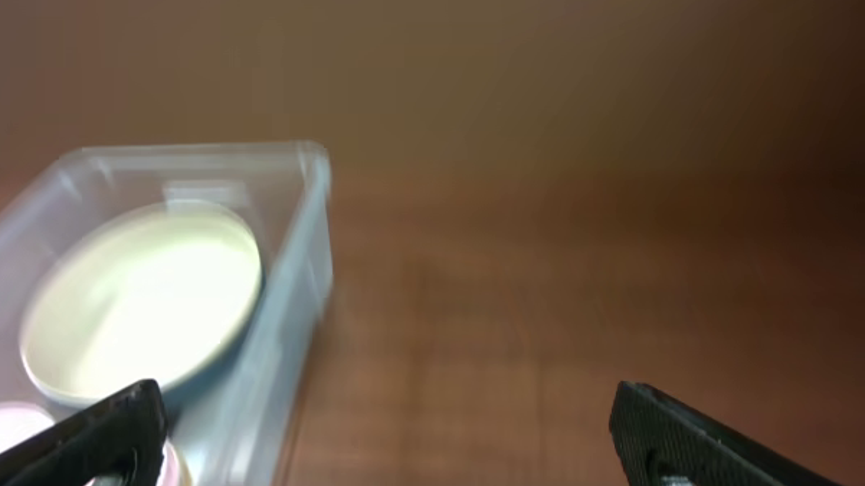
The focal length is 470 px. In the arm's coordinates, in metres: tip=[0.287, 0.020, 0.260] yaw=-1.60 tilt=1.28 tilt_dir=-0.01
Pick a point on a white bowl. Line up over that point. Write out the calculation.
White bowl: at (140, 306)
Spot straight below the gripper: below the image
Offset right in the image ≈ -0.266 m
Offset up in the image ≈ 0.235 m
Image right, in the arm's axes = (cos(yaw), sin(yaw)) = (cos(-1.60), sin(-1.60)) = (-0.029, -1.000)
Image up, in the arm's axes = (-sin(yaw), cos(yaw)) = (1.000, -0.029)
Move = offset right · image right + offset up · image up = -0.266 · (-0.029, -1.000) + 0.235 · (1.000, -0.029) = (0.243, 0.259) m
Target = tip + move = (0.287, 0.020) + (0.243, 0.259) = (0.530, 0.279) m
Length of the move = √(0.243² + 0.259²) = 0.355 m
Lined up already (within 0.02 m)? 0.355 ≥ 0.02, so no
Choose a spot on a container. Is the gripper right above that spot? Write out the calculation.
Container: at (262, 179)
Spot straight below the gripper: below the image
Offset right in the image ≈ -0.148 m
Offset up in the image ≈ 0.328 m
Image right, in the arm's axes = (cos(yaw), sin(yaw)) = (cos(-1.60), sin(-1.60)) = (-0.029, -1.000)
Image up, in the arm's axes = (-sin(yaw), cos(yaw)) = (1.000, -0.029)
Move = offset right · image right + offset up · image up = -0.148 · (-0.029, -1.000) + 0.328 · (1.000, -0.029) = (0.332, 0.138) m
Target = tip + move = (0.287, 0.020) + (0.332, 0.138) = (0.619, 0.158) m
Length of the move = √(0.332² + 0.138²) = 0.360 m
Lined up (within 0.02 m)? 0.360 ≥ 0.02, so no
